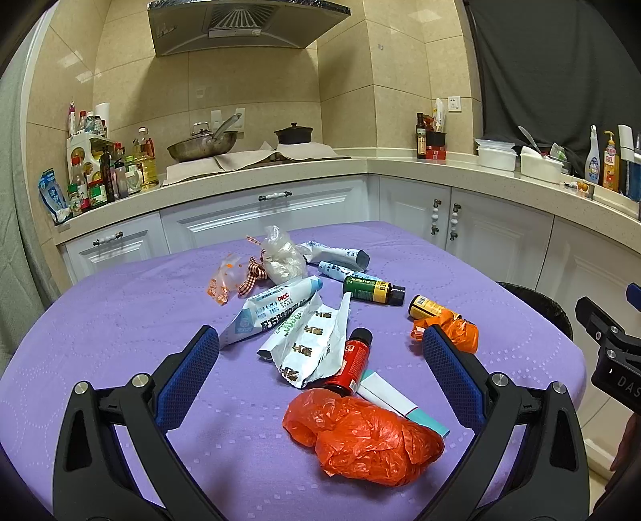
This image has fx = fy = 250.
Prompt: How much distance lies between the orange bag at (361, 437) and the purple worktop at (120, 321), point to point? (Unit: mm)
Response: 326 mm.

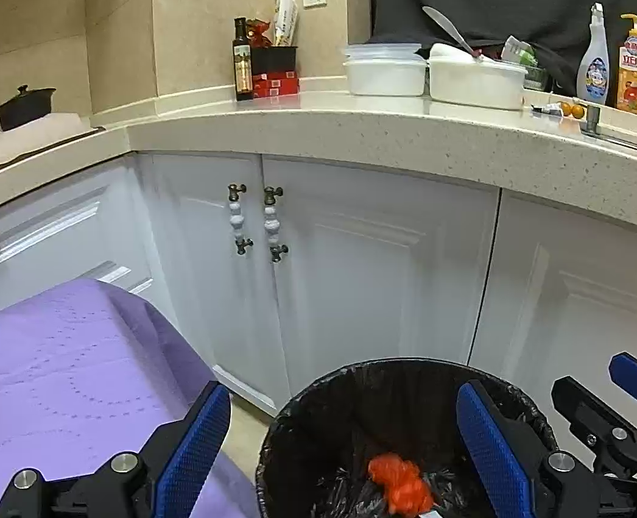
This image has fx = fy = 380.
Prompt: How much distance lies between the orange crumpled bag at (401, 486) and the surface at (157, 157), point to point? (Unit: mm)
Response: 720 mm.

